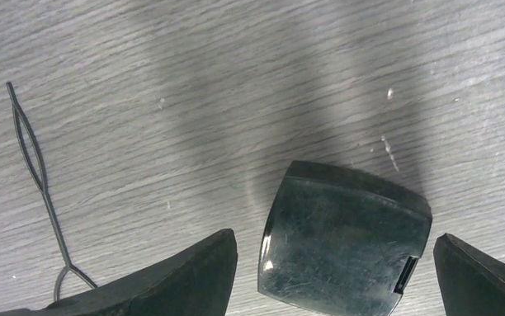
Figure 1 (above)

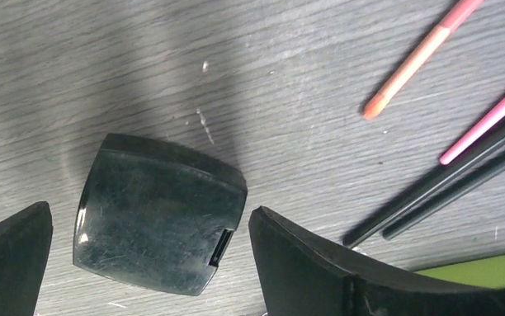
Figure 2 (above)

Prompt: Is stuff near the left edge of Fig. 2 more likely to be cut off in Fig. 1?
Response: no

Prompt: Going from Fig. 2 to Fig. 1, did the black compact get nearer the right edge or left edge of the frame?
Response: right edge

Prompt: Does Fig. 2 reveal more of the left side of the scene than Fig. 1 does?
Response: no

